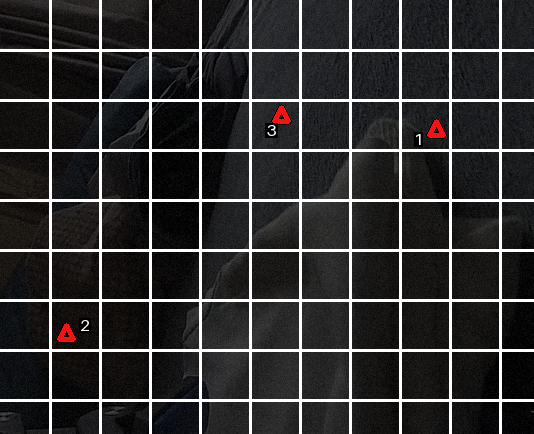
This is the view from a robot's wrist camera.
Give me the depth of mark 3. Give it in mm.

378 mm

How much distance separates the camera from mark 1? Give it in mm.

187 mm

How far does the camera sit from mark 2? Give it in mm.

683 mm

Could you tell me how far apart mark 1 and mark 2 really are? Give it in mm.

641 mm

